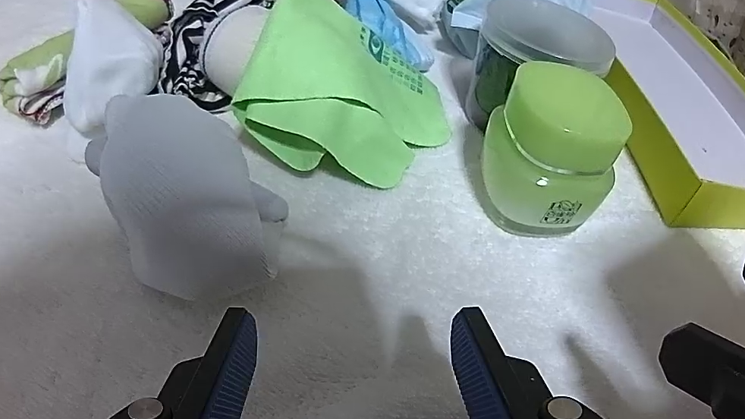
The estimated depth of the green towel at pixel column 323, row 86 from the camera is 18.3 cm.
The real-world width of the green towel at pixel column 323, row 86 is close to 8.4 cm.
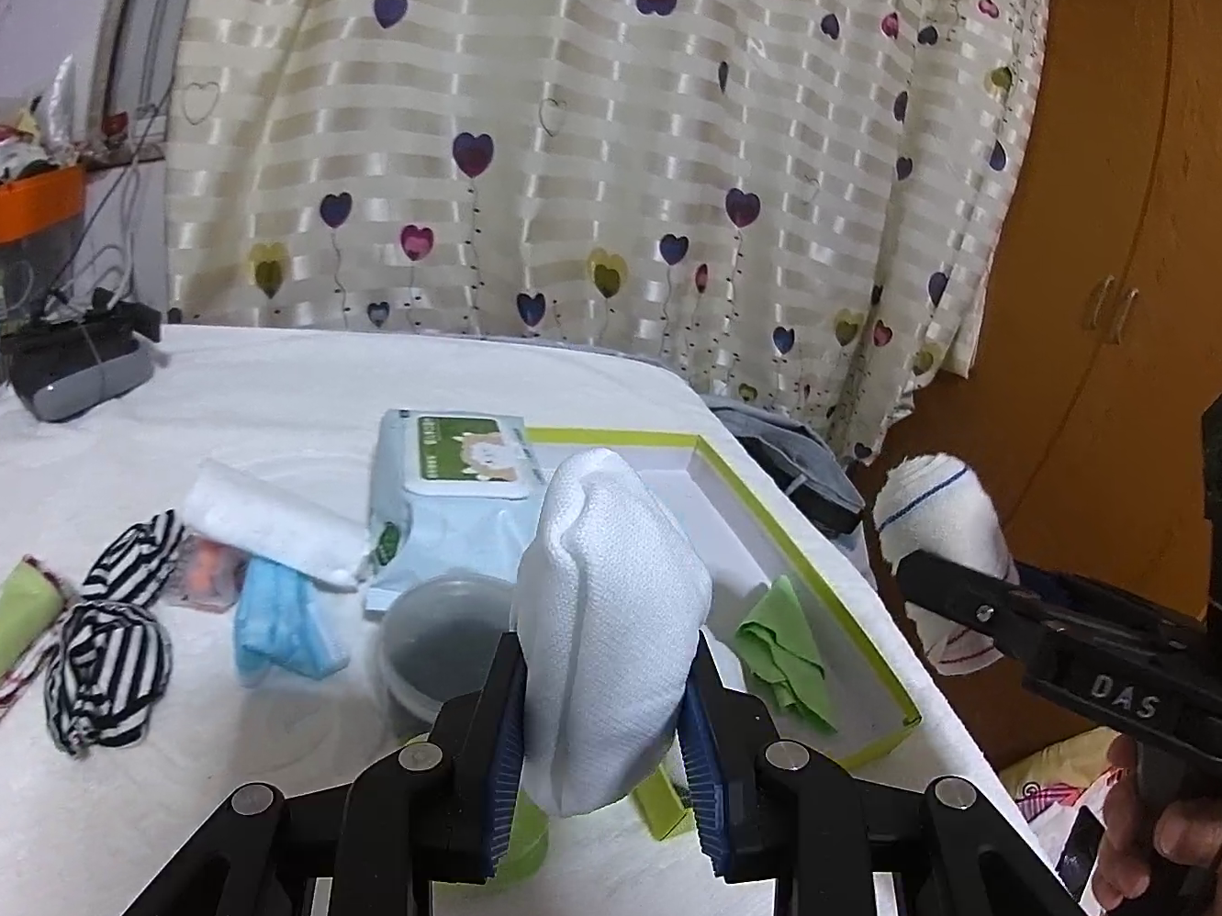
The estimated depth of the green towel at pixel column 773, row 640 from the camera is 28.8 cm.
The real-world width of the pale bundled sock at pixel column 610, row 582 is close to 3.5 cm.
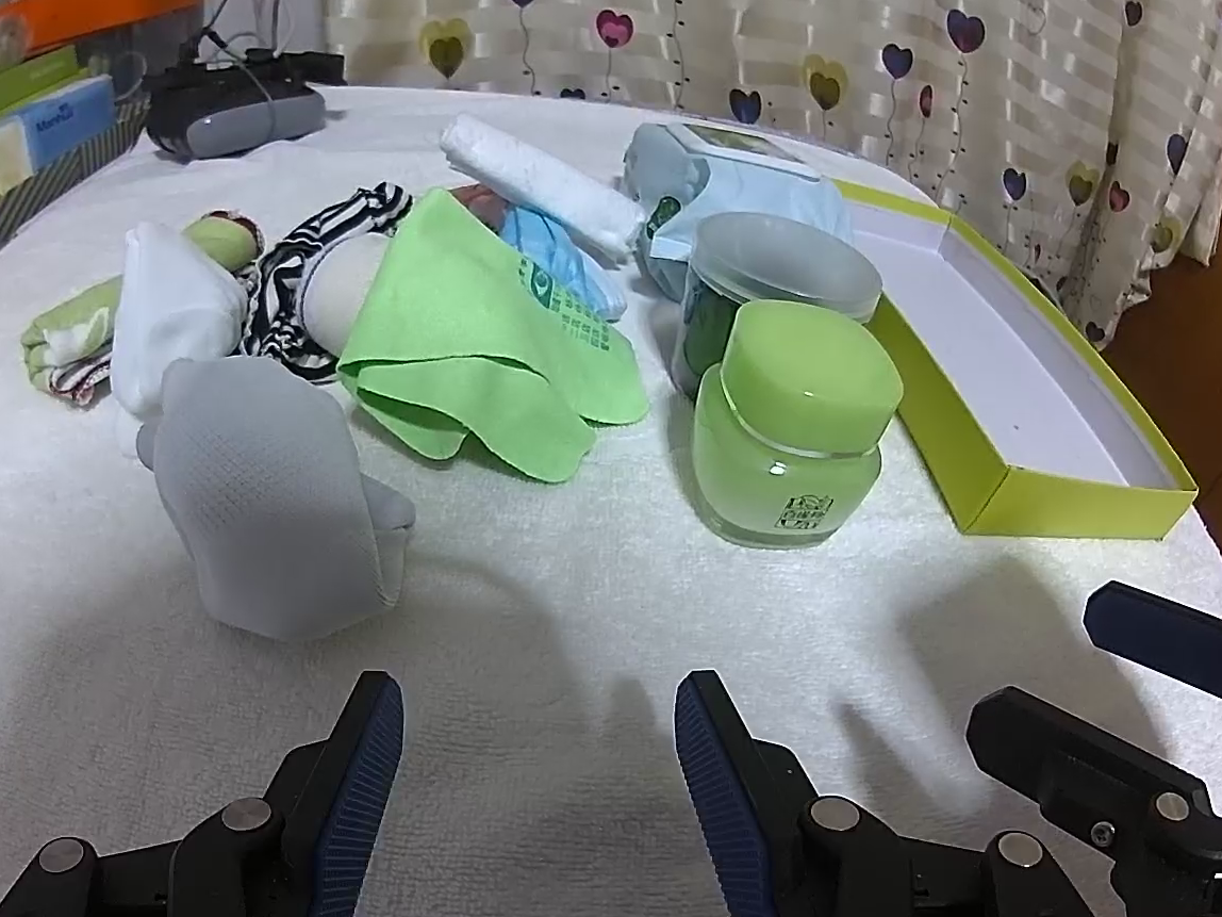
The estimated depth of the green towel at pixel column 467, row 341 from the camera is 18.2 cm.
